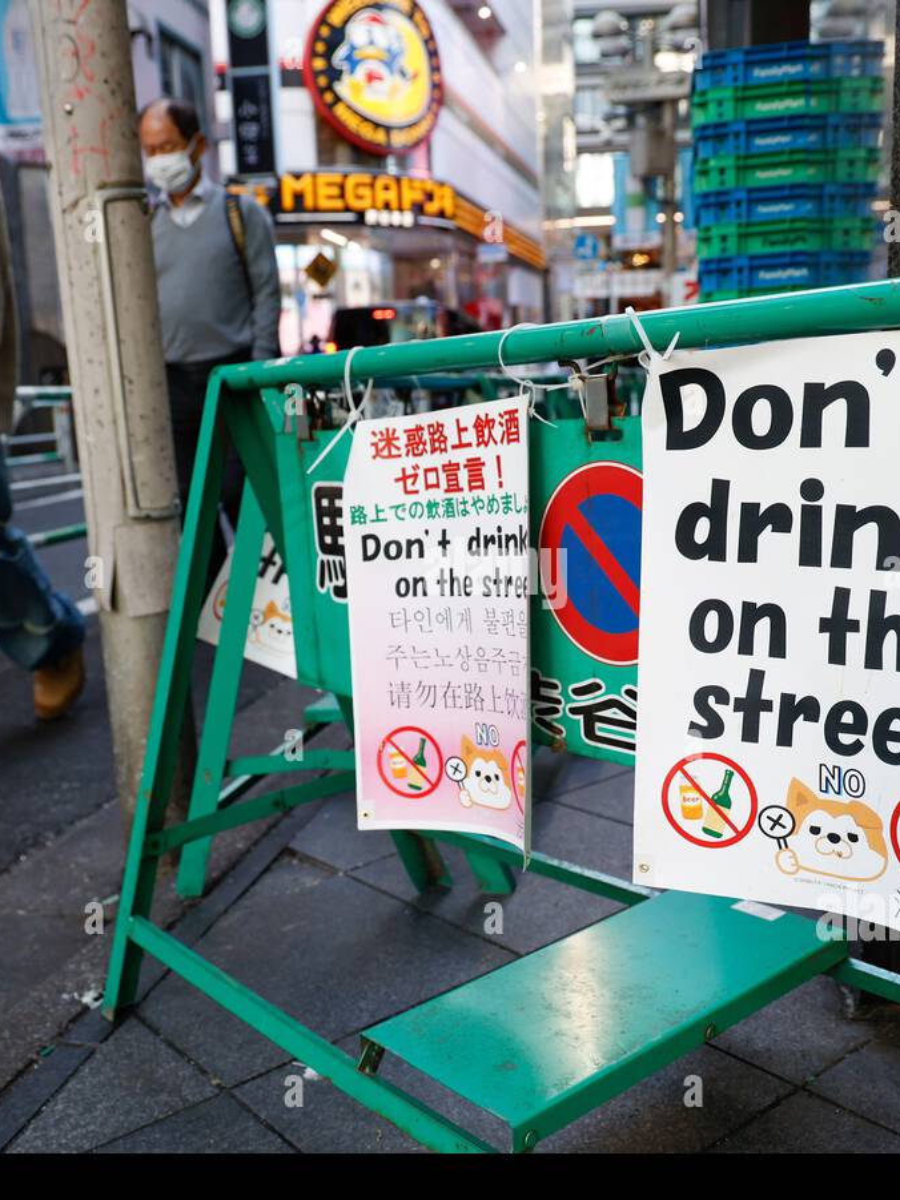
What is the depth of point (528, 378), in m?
2.002
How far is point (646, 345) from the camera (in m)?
1.782
